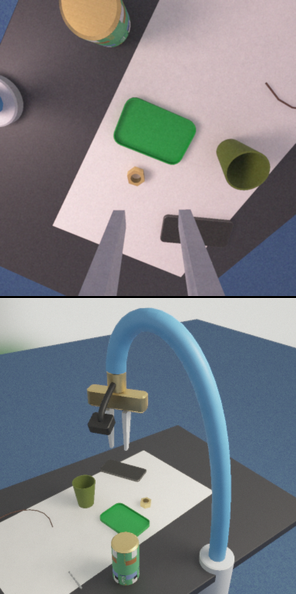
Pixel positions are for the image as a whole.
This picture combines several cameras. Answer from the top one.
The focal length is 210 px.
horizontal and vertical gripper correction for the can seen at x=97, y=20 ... Left 5.9 cm / up 13.0 cm
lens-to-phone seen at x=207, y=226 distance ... 47.5 cm
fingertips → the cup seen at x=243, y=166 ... 31.6 cm
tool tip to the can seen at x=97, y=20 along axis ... 15.7 cm
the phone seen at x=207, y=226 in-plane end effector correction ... Right 12.3 cm / down 24.8 cm
